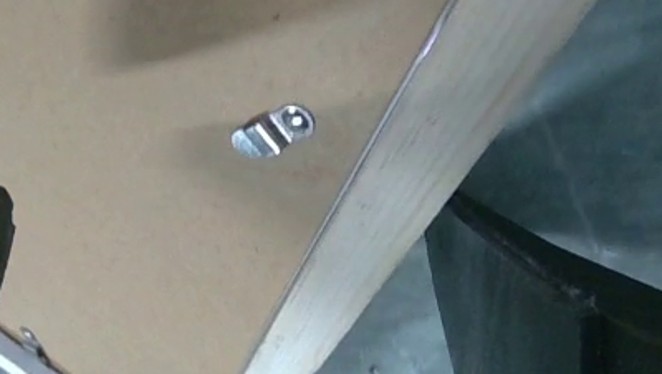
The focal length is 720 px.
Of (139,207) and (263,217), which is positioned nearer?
(263,217)

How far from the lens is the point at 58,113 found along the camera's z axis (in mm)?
183

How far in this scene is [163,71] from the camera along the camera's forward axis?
15.6cm

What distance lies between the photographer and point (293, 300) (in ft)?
0.575

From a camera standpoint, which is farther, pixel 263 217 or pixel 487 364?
pixel 263 217

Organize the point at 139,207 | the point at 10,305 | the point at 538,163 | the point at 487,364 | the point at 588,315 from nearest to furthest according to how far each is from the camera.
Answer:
the point at 588,315 < the point at 487,364 < the point at 538,163 < the point at 139,207 < the point at 10,305

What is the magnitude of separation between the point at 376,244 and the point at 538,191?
0.033m

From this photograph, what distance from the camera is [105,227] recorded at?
21.1 cm

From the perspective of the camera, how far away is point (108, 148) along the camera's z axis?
0.184 metres

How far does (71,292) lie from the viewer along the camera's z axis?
251 millimetres

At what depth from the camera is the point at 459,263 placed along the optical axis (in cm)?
13.2

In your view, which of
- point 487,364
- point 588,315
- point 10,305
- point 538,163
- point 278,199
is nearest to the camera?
point 588,315

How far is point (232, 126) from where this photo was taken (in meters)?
0.157

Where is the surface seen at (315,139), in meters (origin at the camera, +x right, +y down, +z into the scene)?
(-0.004, -0.010, 0.149)

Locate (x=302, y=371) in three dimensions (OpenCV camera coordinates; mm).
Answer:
(-8, 48, 195)

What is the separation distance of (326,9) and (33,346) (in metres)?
0.239

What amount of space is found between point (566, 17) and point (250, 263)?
0.111 meters

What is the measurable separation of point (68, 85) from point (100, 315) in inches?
4.21

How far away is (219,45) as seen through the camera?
14.3cm

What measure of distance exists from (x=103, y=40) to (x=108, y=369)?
0.539 ft

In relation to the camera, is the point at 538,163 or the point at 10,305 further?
the point at 10,305

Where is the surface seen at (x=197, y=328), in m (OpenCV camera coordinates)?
(-0.042, 0.043, 0.224)

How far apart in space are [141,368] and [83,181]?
9.1cm
